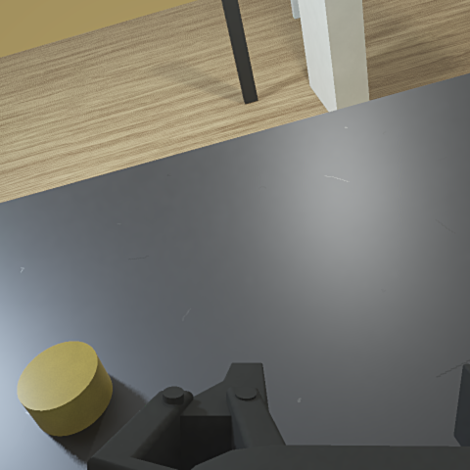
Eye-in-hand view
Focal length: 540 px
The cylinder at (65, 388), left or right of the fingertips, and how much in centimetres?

The side offset from the fingertips to the cylinder at (65, 388) works out to 11.5 cm to the left.

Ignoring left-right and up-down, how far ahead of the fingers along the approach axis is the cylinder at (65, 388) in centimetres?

The forward distance from the fingertips along the tool axis to the cylinder at (65, 388) is 12.7 cm.

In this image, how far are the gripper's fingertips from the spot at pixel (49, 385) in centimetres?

From the fingertips, the distance to the spot at pixel (49, 385) comes to 19.6 cm.

